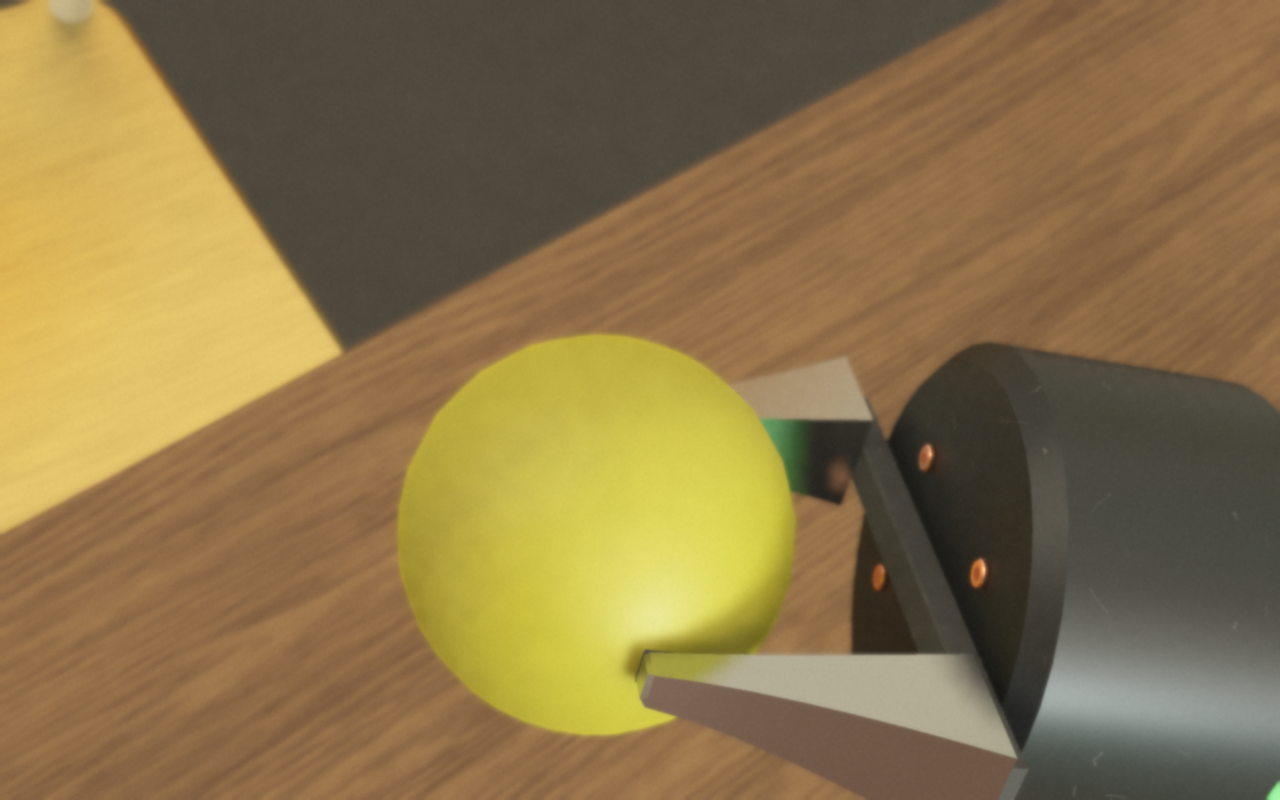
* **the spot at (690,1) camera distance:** 203.3 cm.
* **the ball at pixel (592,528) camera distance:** 27.1 cm.
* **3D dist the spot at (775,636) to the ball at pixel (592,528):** 33.2 cm.
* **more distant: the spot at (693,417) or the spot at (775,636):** The spot at (775,636).
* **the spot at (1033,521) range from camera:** 28.4 cm.
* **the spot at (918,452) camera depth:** 33.3 cm.
